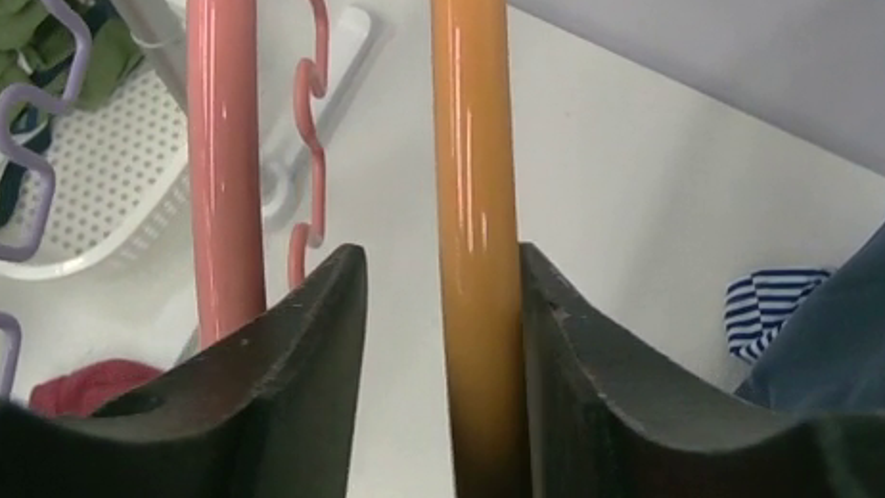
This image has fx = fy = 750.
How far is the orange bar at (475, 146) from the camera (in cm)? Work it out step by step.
Physical size: about 1.1 cm
Edges: (438, 149), (511, 145)
Size in the image = sqrt((511 - 438)^2 + (149 - 145)^2) = 73 px
Distance = focal length * physical size / size in the image = 750 * 1.1 / 73 = 11.3 cm
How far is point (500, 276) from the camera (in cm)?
11.3
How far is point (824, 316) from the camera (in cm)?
40.4
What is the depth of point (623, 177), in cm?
61.3
